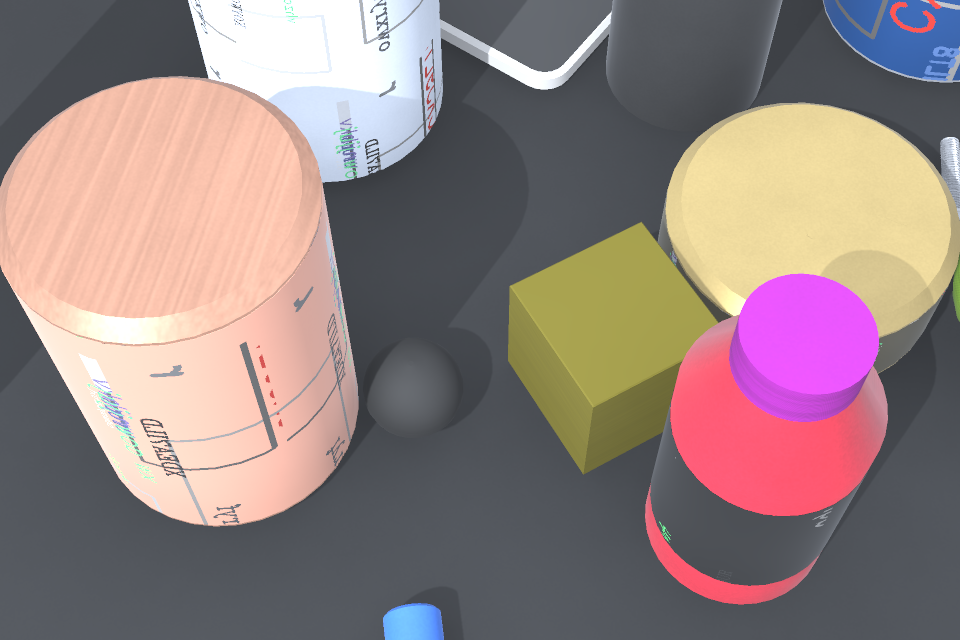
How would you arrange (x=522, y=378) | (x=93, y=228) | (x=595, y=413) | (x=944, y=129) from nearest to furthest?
1. (x=93, y=228)
2. (x=595, y=413)
3. (x=522, y=378)
4. (x=944, y=129)

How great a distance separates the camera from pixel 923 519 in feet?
1.261

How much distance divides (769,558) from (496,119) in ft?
0.601

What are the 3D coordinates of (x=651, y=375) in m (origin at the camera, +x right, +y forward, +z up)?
(0.045, 0.360, -0.015)

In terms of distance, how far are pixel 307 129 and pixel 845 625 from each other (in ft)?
0.689

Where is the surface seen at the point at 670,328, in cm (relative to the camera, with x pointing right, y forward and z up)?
(5.1, 36.7, -0.2)

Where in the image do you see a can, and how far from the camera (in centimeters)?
[187,293], 29.4 centimeters

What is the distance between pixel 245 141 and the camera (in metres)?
0.315

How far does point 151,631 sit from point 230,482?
0.049 meters

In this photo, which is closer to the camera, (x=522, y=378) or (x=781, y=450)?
(x=781, y=450)

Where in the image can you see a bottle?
(767, 440)

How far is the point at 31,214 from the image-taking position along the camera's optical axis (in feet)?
0.999

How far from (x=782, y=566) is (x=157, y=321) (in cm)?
16.8

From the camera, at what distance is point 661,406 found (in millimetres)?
381

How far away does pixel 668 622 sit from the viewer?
0.370m

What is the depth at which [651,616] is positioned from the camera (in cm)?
37.0

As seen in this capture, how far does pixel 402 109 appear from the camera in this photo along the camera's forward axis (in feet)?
1.387

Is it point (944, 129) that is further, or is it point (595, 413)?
point (944, 129)

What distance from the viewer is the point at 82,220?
0.304 m
